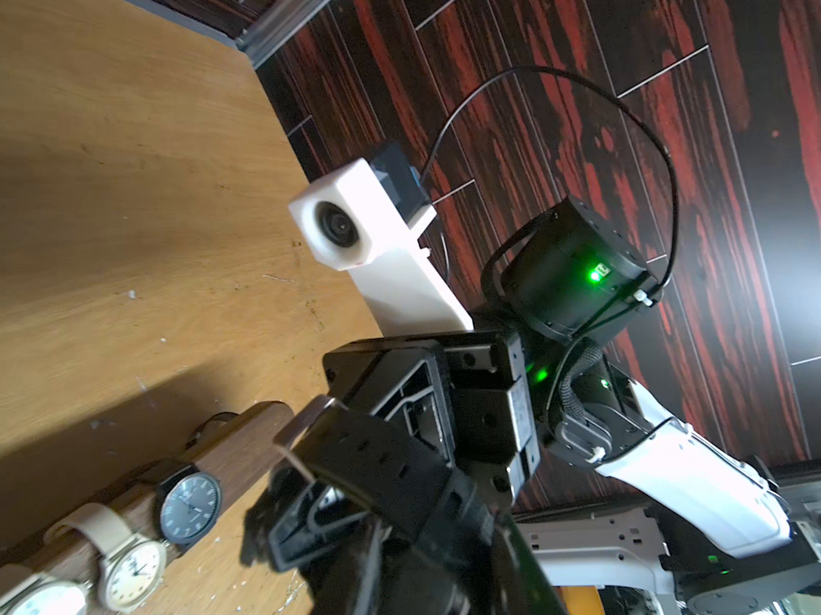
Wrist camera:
lateral gap from the gripper to the cream watch at [133, 557] = 16.8 cm to the left.
forward fingertip travel left to the dark watch at [187, 488] = 10.5 cm.
forward distance from the gripper tips along the approach axis to the cream watch at [133, 557] = 6.4 cm.
lateral correction for the dark watch at [187, 488] = Left.
range to the strap at [94, 519] from gripper tips = 21.9 cm.
